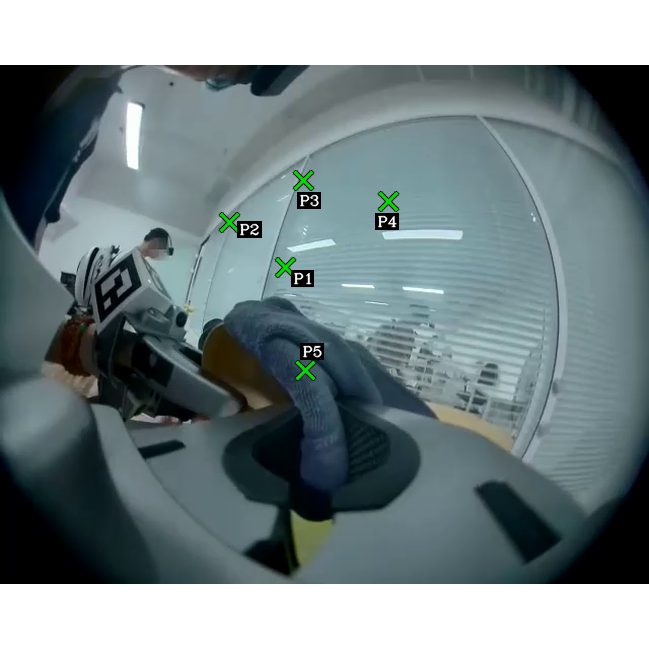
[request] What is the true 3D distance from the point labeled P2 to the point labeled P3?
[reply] 49in
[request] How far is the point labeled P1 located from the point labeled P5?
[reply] 26in
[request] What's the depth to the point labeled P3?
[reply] 29in
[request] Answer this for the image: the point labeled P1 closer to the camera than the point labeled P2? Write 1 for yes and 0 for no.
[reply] 1
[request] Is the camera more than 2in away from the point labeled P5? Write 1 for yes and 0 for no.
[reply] 1
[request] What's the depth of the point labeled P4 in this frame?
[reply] 17in
